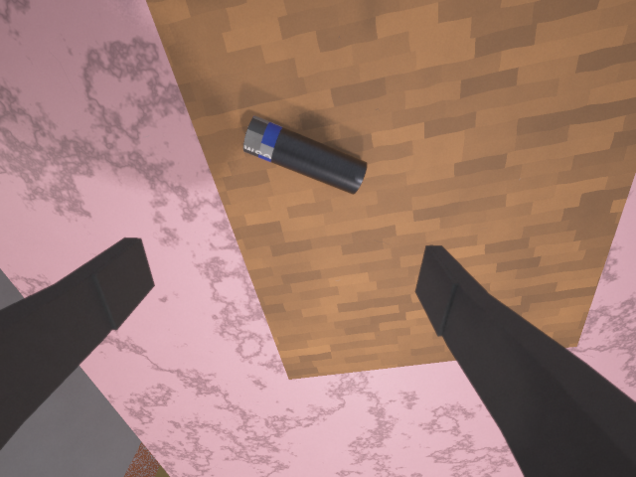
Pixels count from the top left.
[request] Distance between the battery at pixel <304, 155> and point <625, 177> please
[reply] Roughly 20.6 centimetres.
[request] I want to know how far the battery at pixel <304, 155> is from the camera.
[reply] Roughly 15.6 centimetres.
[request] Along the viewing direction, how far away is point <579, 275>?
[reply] Roughly 21.6 centimetres.
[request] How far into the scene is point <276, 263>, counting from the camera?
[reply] Roughly 21.5 centimetres.
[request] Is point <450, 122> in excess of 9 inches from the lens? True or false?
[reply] False.
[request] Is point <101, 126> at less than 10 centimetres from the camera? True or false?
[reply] False.
